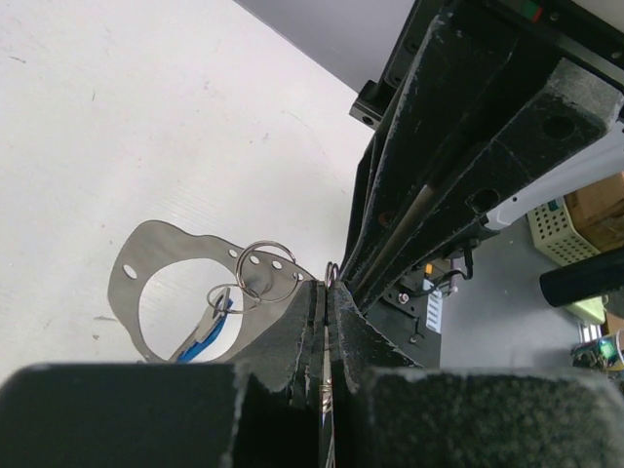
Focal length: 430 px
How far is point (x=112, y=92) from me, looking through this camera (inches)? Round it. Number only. 18
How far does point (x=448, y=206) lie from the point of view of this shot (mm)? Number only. 145
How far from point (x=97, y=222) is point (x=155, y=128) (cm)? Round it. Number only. 13
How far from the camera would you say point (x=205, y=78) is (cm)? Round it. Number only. 53
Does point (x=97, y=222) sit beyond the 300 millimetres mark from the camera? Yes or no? Yes.
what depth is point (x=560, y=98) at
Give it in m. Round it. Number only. 0.11
